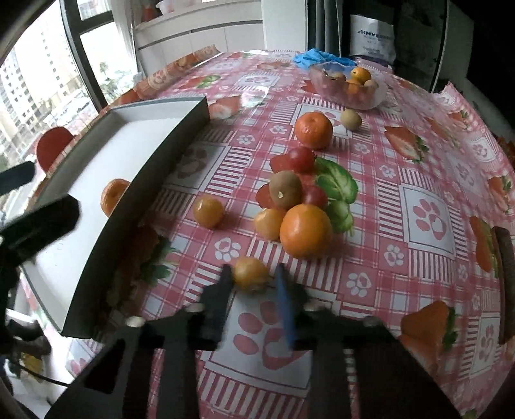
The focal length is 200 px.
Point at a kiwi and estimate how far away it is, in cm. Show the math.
Location: (285, 185)
Opposite edges: (270, 193), (302, 187)
Span in pixels = √((302 − 270)² + (193 − 187)²) = 33 px
True span ≈ 2.4 cm
Distance from the camera = focal length × true span / span in pixels = 200 × 2.4 / 33 = 14.5 cm
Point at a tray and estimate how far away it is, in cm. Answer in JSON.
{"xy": [136, 143], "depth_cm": 22.4}
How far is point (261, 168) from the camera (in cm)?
17.9
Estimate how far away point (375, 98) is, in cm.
21.0
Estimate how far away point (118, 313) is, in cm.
11.8
